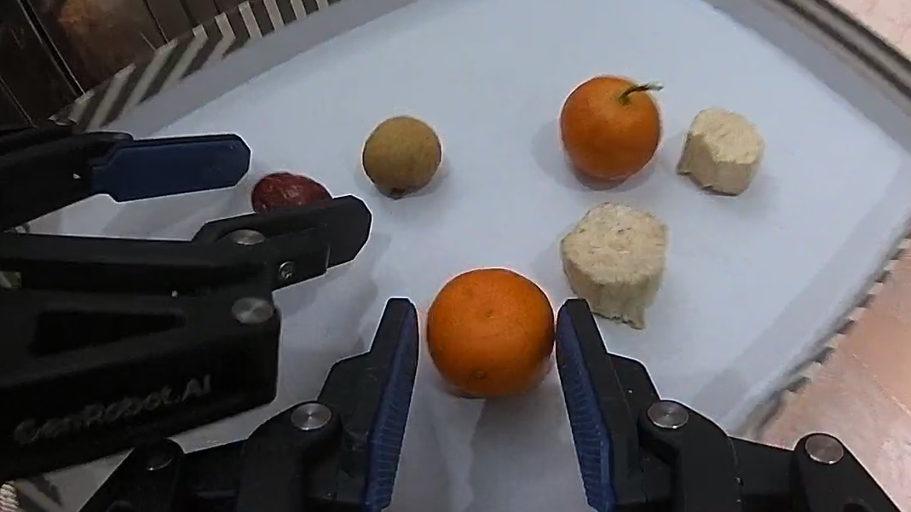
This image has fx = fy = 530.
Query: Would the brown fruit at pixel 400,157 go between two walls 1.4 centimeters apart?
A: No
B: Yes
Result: A
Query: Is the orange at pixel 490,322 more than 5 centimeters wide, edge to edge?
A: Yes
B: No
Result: B
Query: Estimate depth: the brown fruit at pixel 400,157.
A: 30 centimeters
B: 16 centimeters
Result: B
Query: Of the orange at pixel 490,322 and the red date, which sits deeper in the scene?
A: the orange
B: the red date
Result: B
